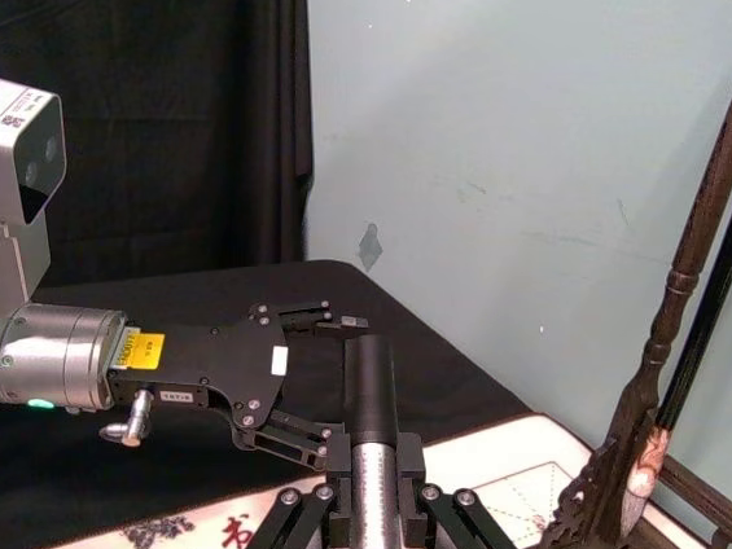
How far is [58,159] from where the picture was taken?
21.2 cm

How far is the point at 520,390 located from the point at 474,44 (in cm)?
34.9

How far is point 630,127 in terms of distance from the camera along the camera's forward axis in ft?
1.26

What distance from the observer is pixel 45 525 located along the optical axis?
1.077 ft

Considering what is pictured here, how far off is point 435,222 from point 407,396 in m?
0.22

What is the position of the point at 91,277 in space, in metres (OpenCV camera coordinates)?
(-0.450, 0.005, 0.817)

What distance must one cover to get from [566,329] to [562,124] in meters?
0.18

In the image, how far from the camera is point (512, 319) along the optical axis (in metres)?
0.52

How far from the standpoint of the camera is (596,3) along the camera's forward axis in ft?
1.30

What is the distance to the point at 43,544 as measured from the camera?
315 millimetres

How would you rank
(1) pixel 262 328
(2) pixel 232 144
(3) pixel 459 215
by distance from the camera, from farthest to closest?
1. (2) pixel 232 144
2. (3) pixel 459 215
3. (1) pixel 262 328

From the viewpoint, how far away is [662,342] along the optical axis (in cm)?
26.6

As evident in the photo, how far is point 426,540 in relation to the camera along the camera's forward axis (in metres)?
0.14

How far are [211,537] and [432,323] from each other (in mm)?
380

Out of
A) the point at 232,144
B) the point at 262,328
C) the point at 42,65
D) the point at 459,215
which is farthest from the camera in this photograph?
the point at 232,144

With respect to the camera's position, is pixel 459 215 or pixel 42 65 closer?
pixel 459 215

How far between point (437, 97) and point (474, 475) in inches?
15.70

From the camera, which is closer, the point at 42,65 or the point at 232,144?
the point at 42,65

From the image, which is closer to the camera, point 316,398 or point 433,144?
point 316,398

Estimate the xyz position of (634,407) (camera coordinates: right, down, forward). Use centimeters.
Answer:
(14.5, 7.2, 27.8)

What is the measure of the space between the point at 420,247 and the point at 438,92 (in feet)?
0.60

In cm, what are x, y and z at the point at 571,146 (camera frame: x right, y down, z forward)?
(17.1, -10.6, 43.0)

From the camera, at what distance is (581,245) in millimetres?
434
